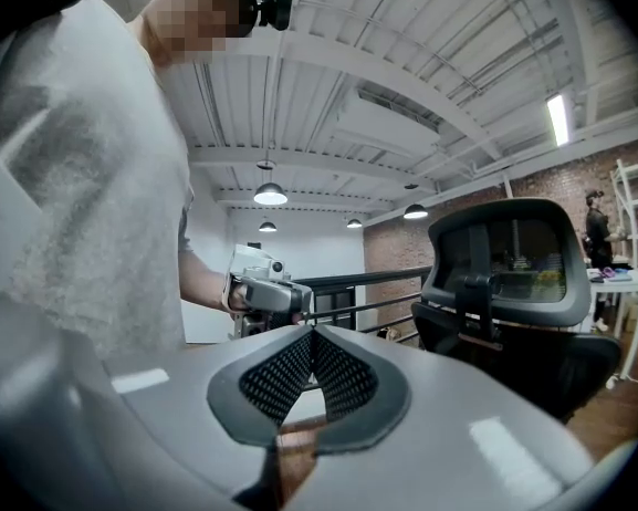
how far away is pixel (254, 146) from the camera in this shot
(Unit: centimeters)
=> From the lens, pixel (254, 146) is about 242.6 centimeters away.
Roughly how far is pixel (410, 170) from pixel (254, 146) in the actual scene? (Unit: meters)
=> The actual distance between pixel (410, 170) and pixel (254, 146) is close to 3.347 meters.
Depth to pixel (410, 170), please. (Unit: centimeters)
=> The camera sees pixel (410, 170) at a depth of 332.2 centimeters.
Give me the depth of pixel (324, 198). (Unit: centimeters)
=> The camera is separated from pixel (324, 198) by 485.5 centimeters.
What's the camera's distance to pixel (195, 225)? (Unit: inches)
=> Pixel (195, 225) sits 113.8 inches from the camera.
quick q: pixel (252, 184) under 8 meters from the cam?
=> yes
